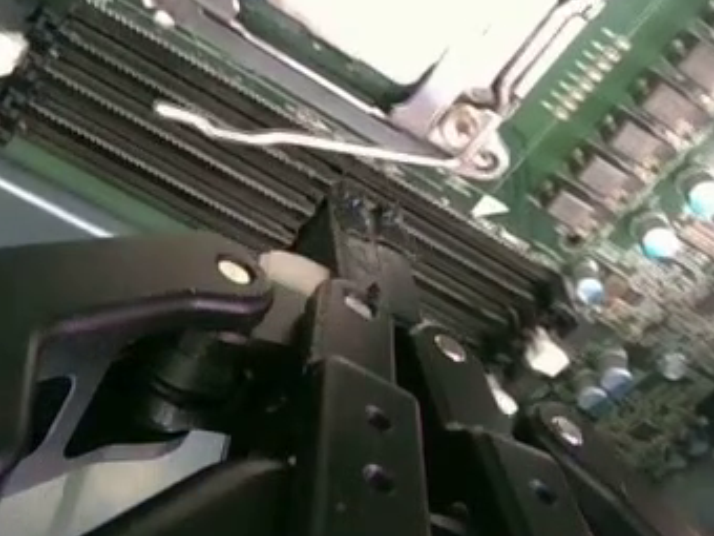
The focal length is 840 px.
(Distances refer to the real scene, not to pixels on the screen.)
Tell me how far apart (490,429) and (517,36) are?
9.9cm

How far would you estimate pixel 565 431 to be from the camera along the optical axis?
0.387ft

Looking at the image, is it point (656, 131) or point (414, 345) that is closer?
point (414, 345)

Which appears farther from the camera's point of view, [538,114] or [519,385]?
[519,385]

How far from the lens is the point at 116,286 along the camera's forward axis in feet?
0.307

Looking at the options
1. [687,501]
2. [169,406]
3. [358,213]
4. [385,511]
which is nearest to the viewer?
[385,511]

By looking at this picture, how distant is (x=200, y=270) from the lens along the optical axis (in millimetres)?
106

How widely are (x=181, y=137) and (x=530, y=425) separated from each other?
0.113 metres

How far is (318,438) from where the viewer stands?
0.276 ft

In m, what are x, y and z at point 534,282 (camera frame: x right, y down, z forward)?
(0.045, 0.004, 0.215)

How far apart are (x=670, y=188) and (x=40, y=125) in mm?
148

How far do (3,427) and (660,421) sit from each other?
0.714 feet

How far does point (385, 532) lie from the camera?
0.075 metres

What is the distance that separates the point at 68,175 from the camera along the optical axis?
0.199 metres

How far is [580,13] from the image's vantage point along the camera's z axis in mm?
176

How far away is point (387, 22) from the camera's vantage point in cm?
17.3

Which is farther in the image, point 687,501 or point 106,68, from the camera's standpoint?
point 687,501

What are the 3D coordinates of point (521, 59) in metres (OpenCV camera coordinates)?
(0.035, -0.044, 0.180)

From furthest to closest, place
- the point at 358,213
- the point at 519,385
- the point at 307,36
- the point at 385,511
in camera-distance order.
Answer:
the point at 519,385
the point at 307,36
the point at 358,213
the point at 385,511

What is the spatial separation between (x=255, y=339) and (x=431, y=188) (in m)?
0.103

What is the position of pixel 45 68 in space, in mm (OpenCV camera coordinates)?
(-68, -43, 177)

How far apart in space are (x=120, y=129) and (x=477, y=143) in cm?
8.2

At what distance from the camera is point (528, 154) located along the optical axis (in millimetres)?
198
